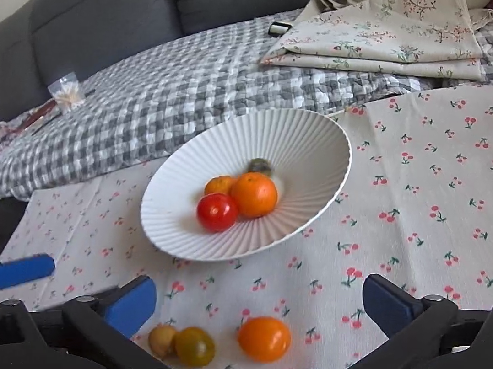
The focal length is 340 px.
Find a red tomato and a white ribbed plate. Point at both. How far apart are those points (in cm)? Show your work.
Red tomato: pixel (217, 211), depth ≈ 29.1 cm
White ribbed plate: pixel (306, 150), depth ≈ 34.5 cm
Offset across the image ≈ 10.3 cm
Depth offset = 34.5 − 29.1 = 5.4 cm
Total distance = √(offset across the image² + depth offset²) = √(10.3² + 5.4²) = 11.6 cm
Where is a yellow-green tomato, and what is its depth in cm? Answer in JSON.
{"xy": [194, 345], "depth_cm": 22.3}
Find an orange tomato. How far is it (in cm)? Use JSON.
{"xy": [263, 335], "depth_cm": 21.1}
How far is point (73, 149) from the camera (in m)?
0.51
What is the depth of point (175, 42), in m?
0.82
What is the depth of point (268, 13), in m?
0.78
